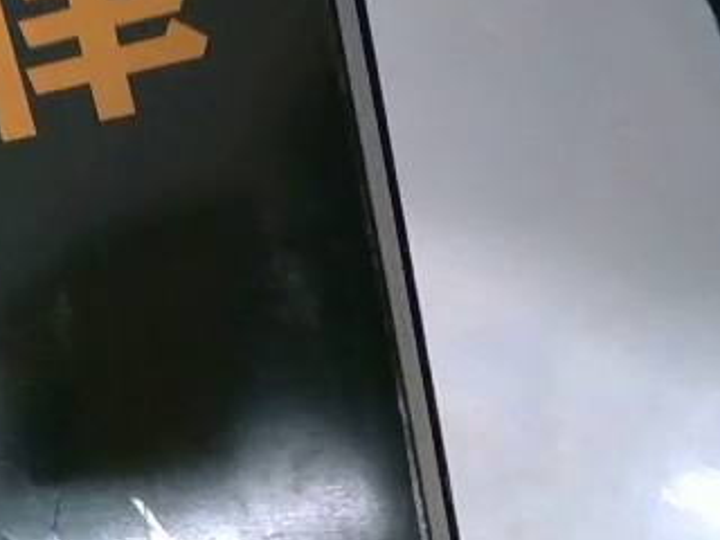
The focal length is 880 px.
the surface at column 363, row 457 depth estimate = 9.9 cm
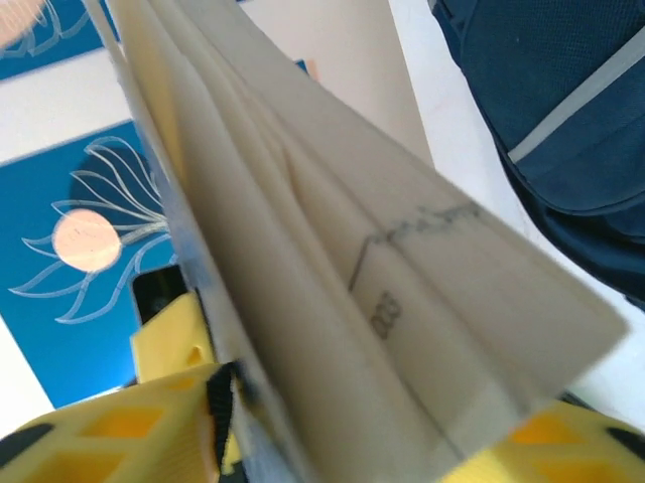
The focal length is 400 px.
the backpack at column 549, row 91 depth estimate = 23.4 cm
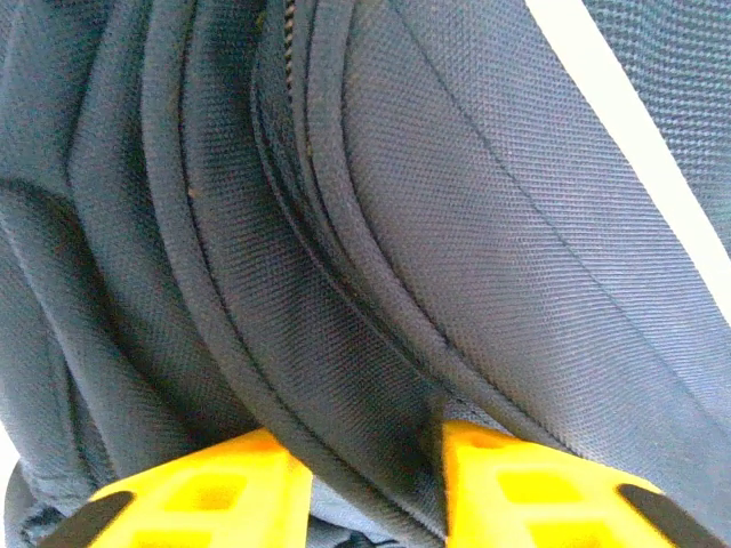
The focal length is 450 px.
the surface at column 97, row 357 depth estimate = 8.2 cm
